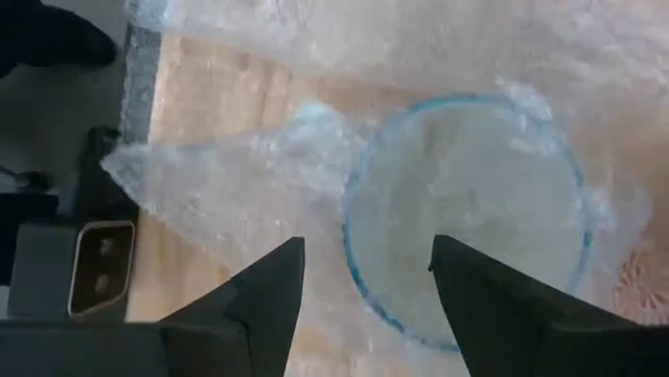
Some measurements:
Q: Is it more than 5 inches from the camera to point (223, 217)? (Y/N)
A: Y.
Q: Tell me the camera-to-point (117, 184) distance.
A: Approximately 7.7 inches.
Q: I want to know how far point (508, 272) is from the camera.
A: Approximately 3.0 inches.
